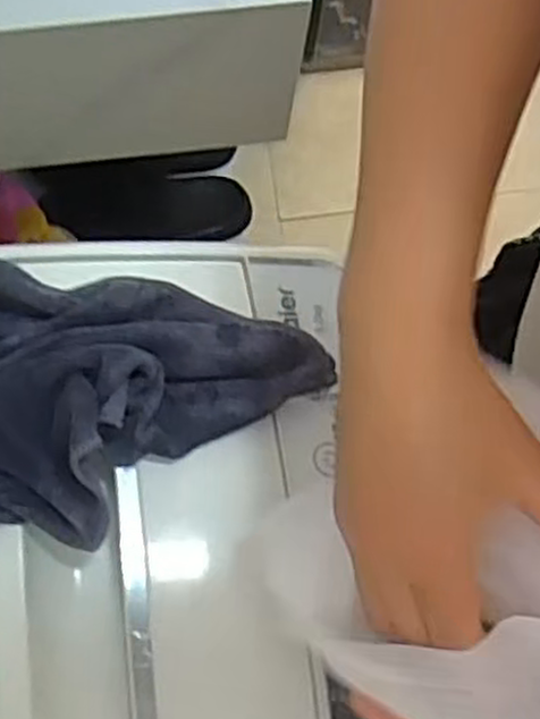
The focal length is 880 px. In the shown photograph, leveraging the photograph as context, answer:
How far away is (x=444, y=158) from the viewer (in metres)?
0.353

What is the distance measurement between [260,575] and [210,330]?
0.502 feet

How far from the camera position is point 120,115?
64.6 cm

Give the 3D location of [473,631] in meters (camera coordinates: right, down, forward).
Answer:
(0.077, 0.104, 0.336)

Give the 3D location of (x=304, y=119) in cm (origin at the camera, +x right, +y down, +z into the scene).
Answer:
(5.3, -40.6, 156.5)

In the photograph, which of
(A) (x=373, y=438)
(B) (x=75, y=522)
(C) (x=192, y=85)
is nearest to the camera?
(A) (x=373, y=438)

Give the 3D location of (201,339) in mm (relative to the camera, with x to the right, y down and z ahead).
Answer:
(-39, -10, 480)

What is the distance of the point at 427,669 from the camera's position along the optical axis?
1.141 feet

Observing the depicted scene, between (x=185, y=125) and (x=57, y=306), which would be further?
(x=185, y=125)

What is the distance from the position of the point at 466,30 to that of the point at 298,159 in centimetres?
122.0

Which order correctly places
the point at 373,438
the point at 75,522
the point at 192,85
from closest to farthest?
the point at 373,438, the point at 75,522, the point at 192,85

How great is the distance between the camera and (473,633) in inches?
13.25

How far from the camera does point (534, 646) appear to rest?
13.78 inches

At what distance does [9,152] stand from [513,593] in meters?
0.492

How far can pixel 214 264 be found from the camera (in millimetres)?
522

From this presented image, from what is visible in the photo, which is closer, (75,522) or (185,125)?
(75,522)

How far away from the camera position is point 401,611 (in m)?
0.349

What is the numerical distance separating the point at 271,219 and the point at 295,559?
1200 mm

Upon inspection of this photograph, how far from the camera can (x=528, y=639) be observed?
347 millimetres

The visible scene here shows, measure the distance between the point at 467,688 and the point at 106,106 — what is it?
466mm

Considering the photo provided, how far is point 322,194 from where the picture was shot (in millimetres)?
1560

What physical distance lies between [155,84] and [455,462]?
395 mm
